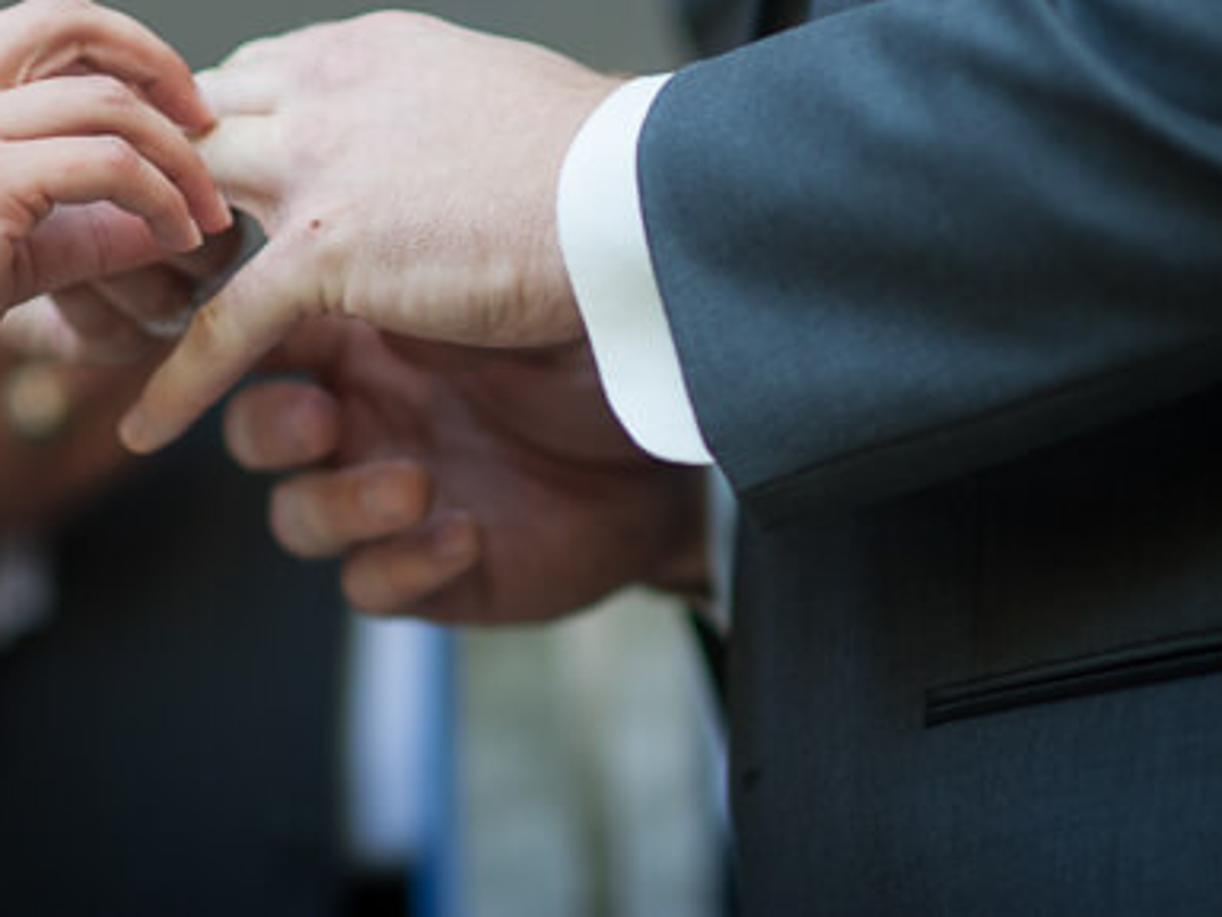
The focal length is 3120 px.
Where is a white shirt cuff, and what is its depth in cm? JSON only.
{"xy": [625, 278], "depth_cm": 81.9}
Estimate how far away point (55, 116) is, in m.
0.823
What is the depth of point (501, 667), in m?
1.374
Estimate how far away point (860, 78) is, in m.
0.782
